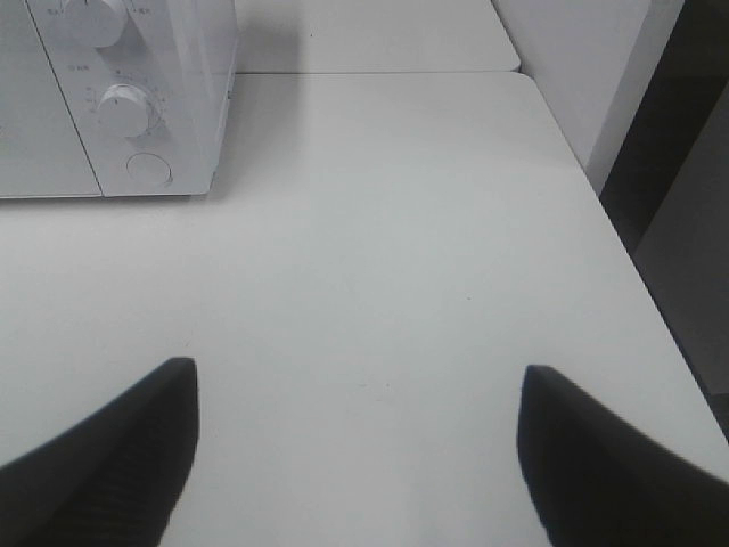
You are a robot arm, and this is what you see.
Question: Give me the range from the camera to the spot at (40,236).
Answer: around 484 mm

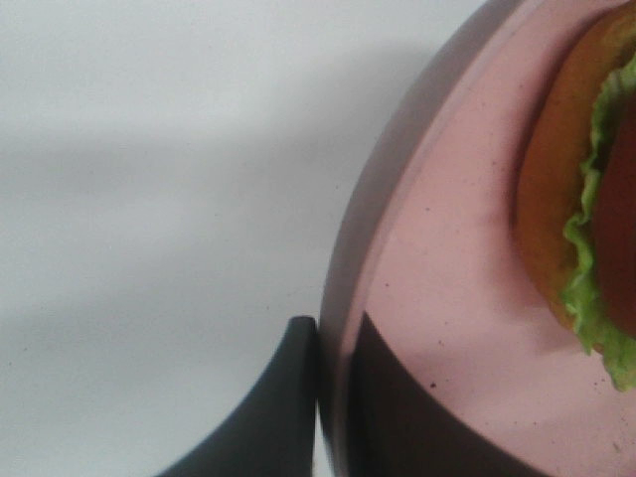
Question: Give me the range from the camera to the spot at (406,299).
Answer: around 128 mm

